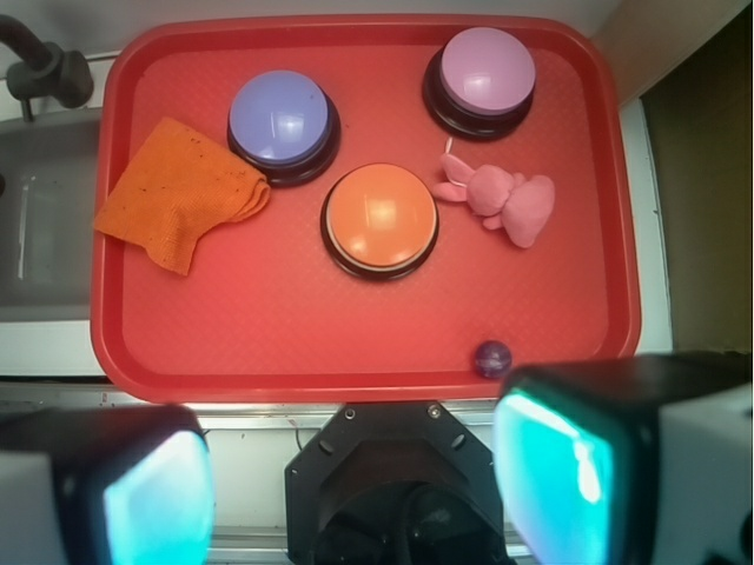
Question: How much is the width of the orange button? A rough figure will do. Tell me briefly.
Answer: It measures about 0.08 meters.

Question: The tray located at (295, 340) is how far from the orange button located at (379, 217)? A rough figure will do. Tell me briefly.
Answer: Somewhere around 0.11 meters.

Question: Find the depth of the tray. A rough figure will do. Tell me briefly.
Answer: 0.29 meters from the camera.

